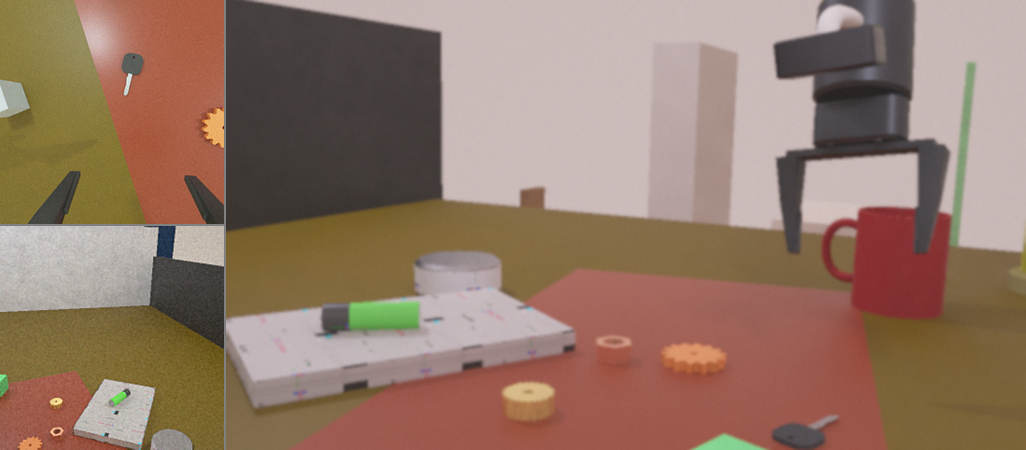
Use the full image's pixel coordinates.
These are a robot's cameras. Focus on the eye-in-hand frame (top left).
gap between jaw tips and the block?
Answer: roughly 19.0cm
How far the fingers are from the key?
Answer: That's about 13.9cm.
